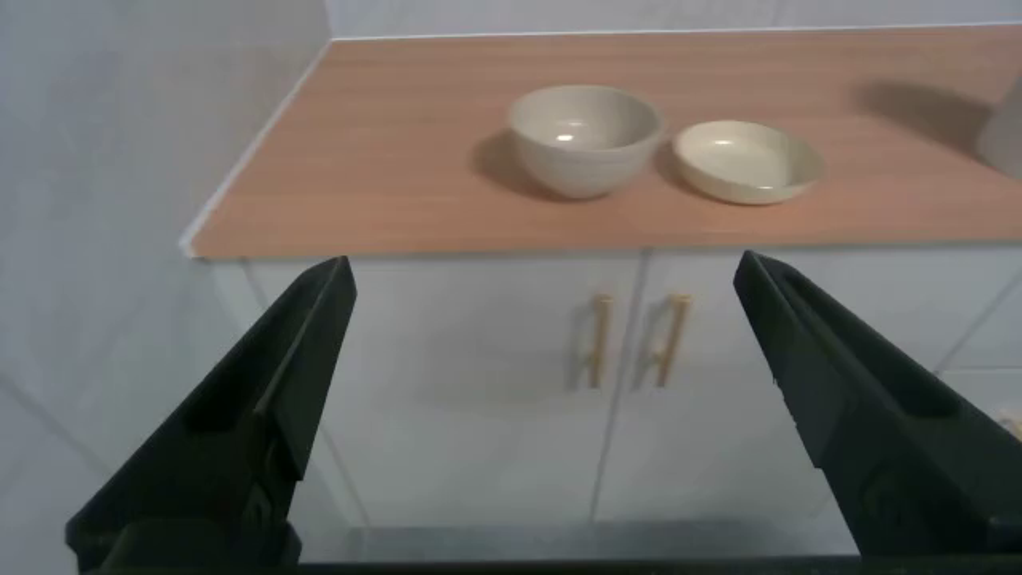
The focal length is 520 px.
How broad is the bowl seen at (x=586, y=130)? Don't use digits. twelve centimetres
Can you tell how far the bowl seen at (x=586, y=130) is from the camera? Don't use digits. fifty-four centimetres
